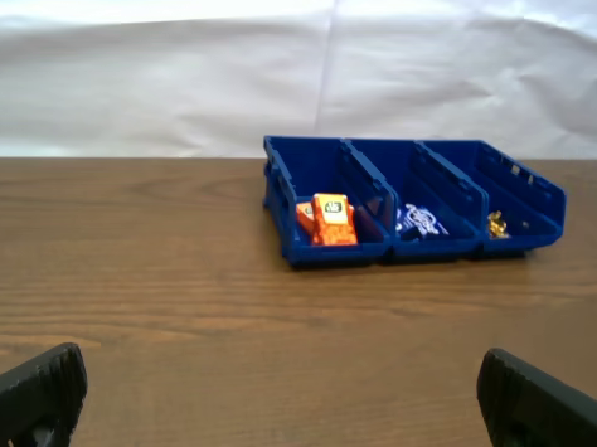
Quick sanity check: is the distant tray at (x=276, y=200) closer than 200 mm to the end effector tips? No
